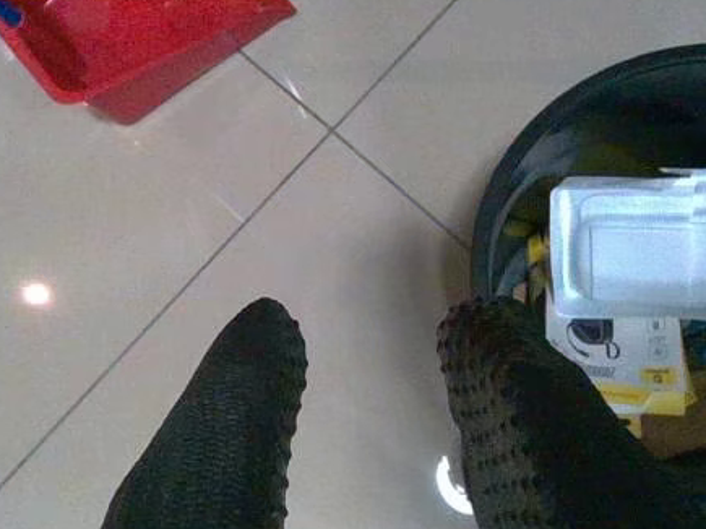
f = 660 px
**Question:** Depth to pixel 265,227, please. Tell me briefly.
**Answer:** From the lens, pixel 265,227 is about 26.2 in away.

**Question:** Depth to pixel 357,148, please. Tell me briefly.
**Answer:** From the lens, pixel 357,148 is about 26.1 in away.

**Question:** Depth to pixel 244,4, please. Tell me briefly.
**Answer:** From the lens, pixel 244,4 is about 26.9 in away.

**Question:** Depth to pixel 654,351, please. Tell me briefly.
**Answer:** From the lens, pixel 654,351 is about 18.3 in away.

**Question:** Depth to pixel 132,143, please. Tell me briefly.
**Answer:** From the lens, pixel 132,143 is about 27.6 in away.

